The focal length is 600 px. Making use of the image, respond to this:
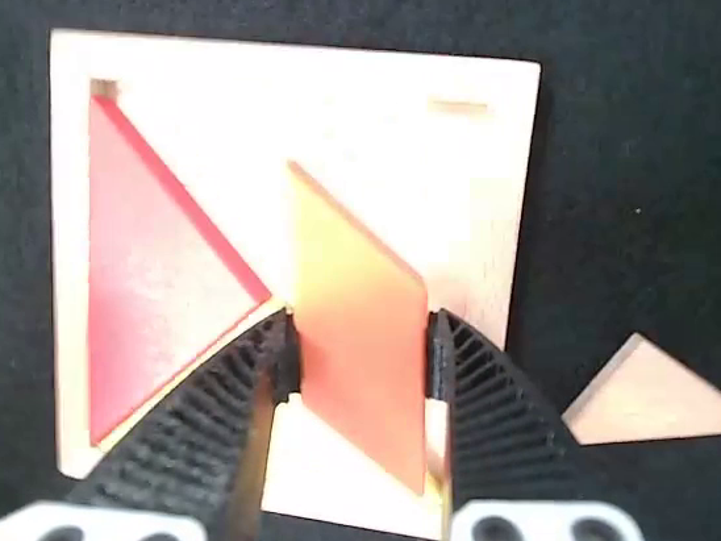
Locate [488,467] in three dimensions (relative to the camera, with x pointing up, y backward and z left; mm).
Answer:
(-29, -89, -19)

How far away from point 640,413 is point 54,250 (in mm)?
165

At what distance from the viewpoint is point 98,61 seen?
0.512 feet

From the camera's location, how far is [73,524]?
7.7 cm

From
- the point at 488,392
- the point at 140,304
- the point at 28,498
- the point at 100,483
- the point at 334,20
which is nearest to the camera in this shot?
the point at 100,483

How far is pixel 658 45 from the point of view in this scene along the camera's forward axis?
0.138 meters

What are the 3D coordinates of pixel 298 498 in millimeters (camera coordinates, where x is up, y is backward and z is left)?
(-65, -173, 18)

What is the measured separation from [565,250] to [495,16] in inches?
2.34

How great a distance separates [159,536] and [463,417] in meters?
0.049

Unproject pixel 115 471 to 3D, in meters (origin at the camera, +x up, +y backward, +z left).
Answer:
(-0.029, -0.088, 0.036)

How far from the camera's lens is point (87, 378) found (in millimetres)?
178

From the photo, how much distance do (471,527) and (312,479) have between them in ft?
0.330

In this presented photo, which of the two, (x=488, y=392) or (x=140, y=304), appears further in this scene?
(x=140, y=304)

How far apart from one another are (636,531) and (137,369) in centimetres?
13.9

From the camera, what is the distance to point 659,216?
146mm

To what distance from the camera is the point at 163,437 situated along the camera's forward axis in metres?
0.094

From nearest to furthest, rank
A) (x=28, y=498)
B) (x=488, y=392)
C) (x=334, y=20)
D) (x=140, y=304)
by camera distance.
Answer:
(x=488, y=392), (x=334, y=20), (x=140, y=304), (x=28, y=498)

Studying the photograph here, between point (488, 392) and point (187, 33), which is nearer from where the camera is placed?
point (488, 392)

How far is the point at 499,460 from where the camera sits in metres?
0.091

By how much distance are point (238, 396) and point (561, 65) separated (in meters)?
0.105

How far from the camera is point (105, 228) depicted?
16.7 cm

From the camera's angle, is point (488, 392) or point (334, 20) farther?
point (334, 20)

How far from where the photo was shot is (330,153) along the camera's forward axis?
0.501ft
